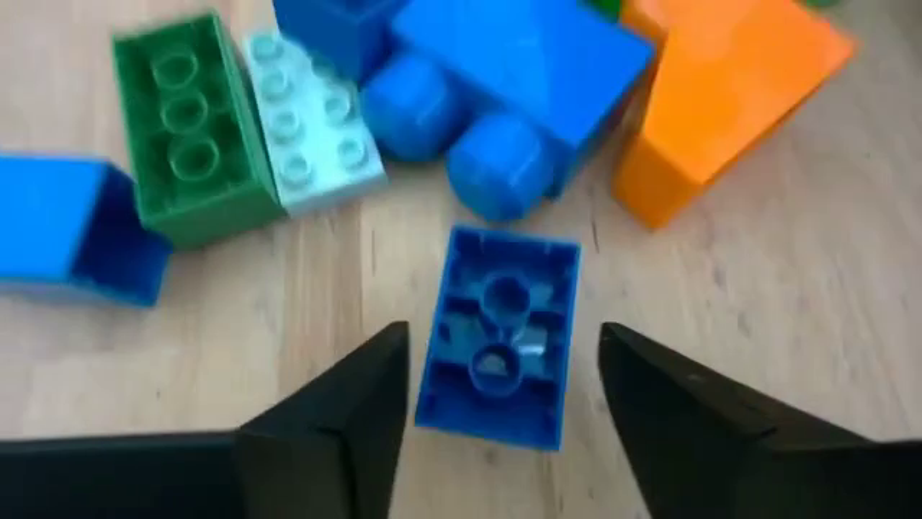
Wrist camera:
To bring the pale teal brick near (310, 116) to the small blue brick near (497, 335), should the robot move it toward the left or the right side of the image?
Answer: right
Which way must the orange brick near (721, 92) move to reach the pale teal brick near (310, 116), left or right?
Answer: left
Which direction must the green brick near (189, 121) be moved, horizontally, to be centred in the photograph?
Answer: right
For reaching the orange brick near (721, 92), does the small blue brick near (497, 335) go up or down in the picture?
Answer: up
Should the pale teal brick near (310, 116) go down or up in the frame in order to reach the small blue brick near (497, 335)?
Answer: down
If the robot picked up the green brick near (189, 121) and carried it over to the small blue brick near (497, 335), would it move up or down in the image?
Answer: down
